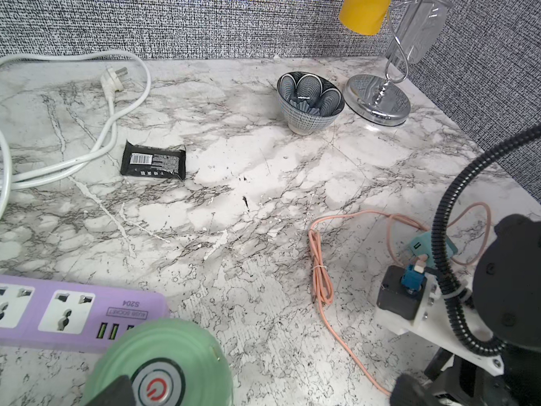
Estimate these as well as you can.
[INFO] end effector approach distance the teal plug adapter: 25 cm
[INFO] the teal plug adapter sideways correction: Right: 22 cm
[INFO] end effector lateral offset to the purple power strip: Left: 18 cm
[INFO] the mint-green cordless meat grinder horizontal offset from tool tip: Left: 4 cm
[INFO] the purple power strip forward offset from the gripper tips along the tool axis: 11 cm
